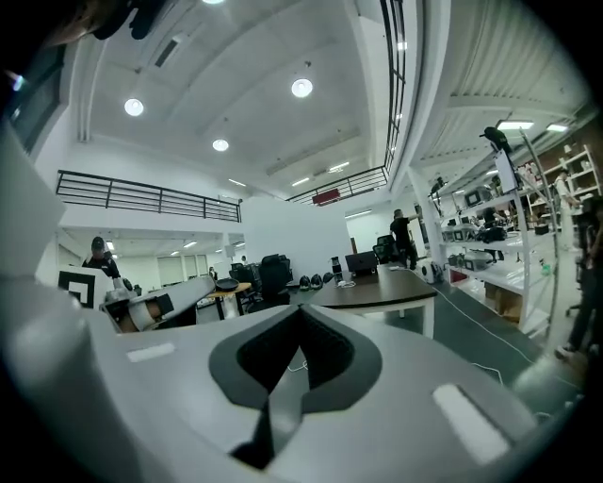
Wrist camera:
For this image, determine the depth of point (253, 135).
4611 mm
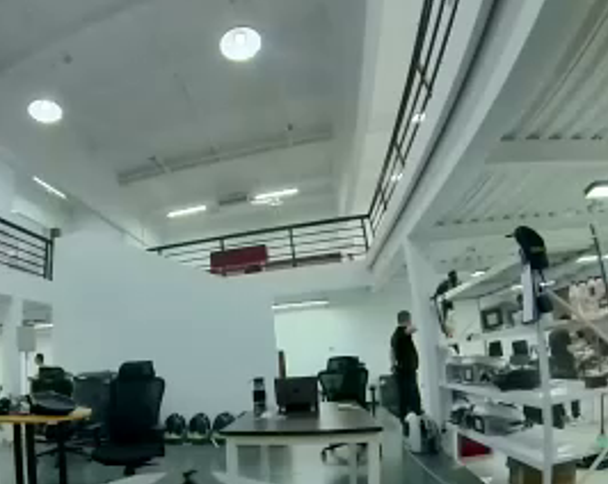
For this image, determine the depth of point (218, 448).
3641 mm
